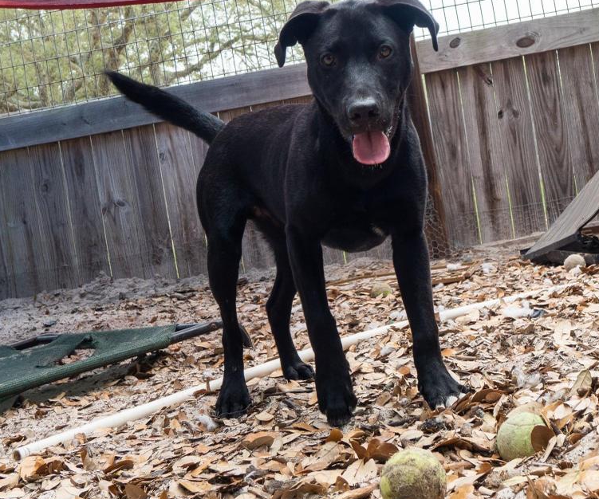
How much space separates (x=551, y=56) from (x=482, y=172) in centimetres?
95

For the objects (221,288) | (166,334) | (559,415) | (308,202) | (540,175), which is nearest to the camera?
(559,415)

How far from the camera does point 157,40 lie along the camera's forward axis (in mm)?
5467

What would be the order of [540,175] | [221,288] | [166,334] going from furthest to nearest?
[540,175] > [166,334] > [221,288]

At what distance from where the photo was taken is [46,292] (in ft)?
18.6

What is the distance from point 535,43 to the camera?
535 centimetres

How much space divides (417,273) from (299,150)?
580mm

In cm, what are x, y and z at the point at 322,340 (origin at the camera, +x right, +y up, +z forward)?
(7, -29, 240)

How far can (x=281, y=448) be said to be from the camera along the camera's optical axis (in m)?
2.19

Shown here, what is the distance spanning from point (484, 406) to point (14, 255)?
14.7ft

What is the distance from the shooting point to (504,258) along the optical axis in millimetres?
4905

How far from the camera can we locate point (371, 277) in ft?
16.2

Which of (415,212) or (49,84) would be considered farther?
(49,84)

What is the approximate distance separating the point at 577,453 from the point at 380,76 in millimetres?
1214

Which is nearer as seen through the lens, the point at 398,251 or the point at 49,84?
the point at 398,251

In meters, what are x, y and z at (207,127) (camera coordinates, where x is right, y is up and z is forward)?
(-0.43, 0.57, 3.48)

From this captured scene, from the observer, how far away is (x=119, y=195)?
5642mm

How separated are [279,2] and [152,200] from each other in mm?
1714

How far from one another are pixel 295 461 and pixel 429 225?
341 centimetres

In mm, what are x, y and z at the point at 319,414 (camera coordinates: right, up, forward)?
(65, -541, 2490)

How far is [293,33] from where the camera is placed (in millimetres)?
2529

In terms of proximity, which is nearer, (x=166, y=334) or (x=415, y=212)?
(x=415, y=212)

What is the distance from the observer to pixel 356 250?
2.72 meters
